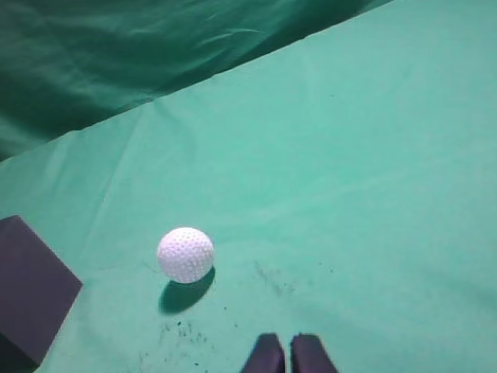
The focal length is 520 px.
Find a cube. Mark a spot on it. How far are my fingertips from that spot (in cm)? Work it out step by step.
Where the fingertips would meet: at (282, 329), depth ≈ 12.1 cm
Cube: at (4, 292), depth ≈ 36.2 cm
Ahead = object depth − fingertip depth = 36.2 − 12.1 = 24.1 cm
Right of the fingertips ≈ -19.4 cm
Down from the fingertips ≈ 2.5 cm
Total distance = √(ahead² + right² + down²) = √(24.1² + (-19.4)² + 2.5²) = 31.0 cm
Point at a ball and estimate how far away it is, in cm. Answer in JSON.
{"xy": [187, 255], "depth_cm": 35.0}
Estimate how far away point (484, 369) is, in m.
0.236
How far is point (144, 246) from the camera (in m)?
0.438
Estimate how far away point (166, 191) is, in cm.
49.4
